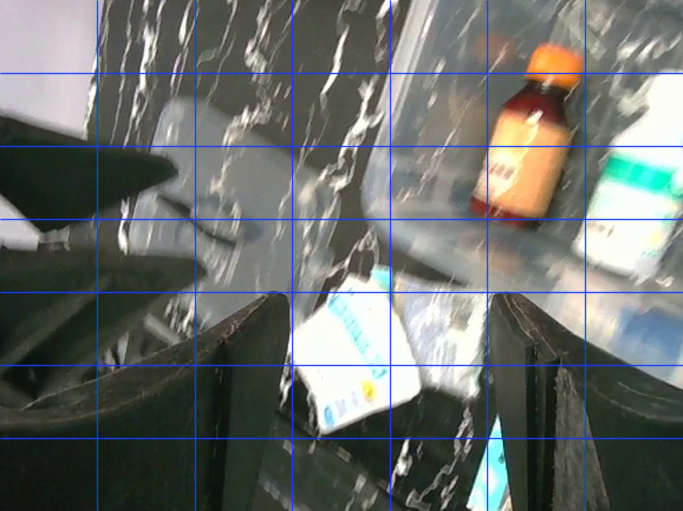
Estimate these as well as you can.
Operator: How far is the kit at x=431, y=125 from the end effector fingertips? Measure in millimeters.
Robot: The gap between the jaw tips and the kit at x=431, y=125 is about 145 millimetres.
